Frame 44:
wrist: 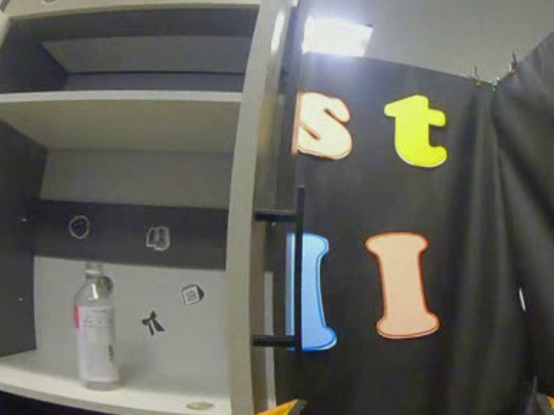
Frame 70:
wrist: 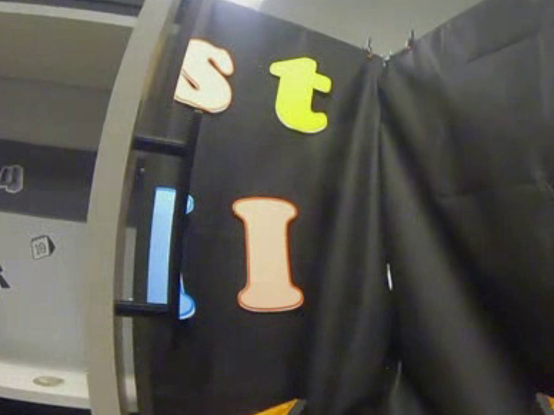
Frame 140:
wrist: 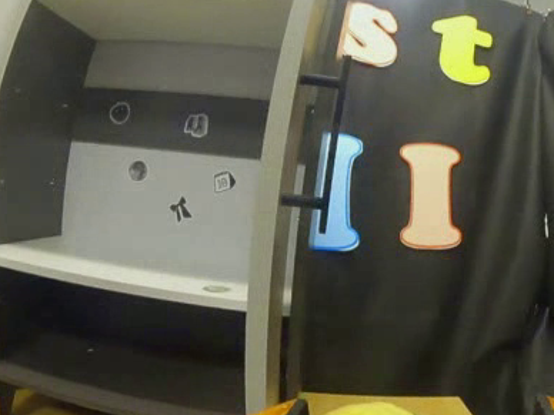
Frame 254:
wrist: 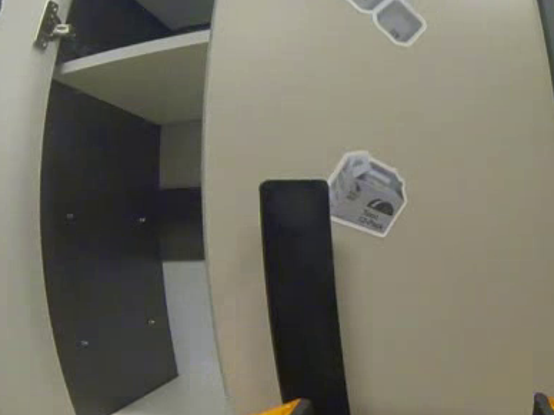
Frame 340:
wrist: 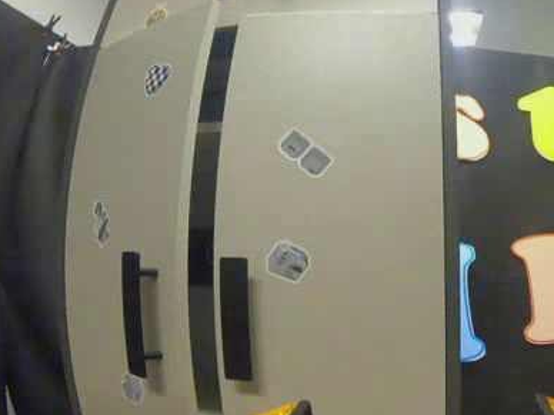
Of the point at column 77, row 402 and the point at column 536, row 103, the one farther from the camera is the point at column 536, row 103.
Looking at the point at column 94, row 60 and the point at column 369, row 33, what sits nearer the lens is the point at column 369, row 33.
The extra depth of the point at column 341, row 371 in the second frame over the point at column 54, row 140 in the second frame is 35 centimetres.
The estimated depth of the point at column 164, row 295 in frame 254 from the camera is 65 centimetres.
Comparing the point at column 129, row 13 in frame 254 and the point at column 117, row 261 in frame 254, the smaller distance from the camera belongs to the point at column 117, row 261 in frame 254.
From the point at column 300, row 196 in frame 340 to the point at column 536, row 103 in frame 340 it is 91 centimetres.
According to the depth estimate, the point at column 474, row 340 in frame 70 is 84 centimetres from the camera.
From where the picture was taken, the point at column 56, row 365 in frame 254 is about 40 centimetres away.
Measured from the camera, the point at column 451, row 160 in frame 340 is 43 centimetres away.
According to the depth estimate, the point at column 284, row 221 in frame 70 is 110 centimetres from the camera.
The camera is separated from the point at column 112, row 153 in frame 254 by 59 centimetres.
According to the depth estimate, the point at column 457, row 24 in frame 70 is 98 centimetres from the camera.
